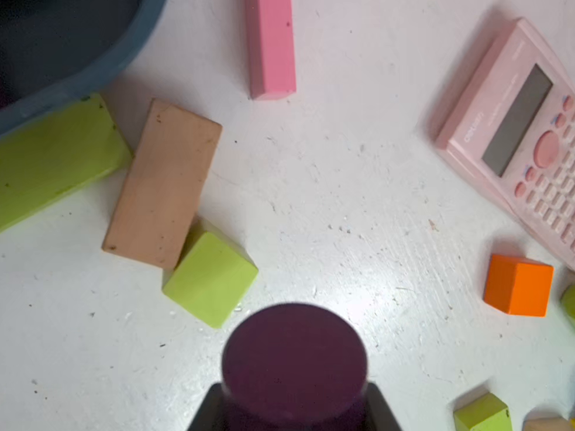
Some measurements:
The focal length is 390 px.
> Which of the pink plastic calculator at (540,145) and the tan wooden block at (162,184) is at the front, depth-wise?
The tan wooden block.
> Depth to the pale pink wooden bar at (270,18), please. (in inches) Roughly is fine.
About 6 inches.
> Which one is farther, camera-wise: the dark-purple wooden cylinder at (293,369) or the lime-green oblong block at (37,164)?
The lime-green oblong block.
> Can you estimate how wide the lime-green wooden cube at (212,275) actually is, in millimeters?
About 31 millimeters.
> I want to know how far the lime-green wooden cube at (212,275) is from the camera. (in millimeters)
About 161 millimeters.
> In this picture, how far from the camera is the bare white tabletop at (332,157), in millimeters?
About 202 millimeters.
